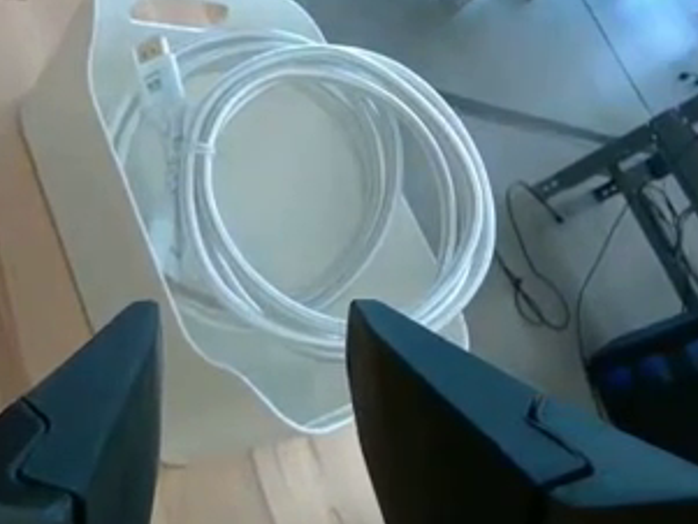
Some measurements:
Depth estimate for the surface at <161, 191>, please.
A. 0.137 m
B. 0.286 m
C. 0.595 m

B. 0.286 m

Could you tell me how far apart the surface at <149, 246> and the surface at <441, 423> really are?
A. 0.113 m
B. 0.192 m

B. 0.192 m

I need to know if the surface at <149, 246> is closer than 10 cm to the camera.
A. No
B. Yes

A. No

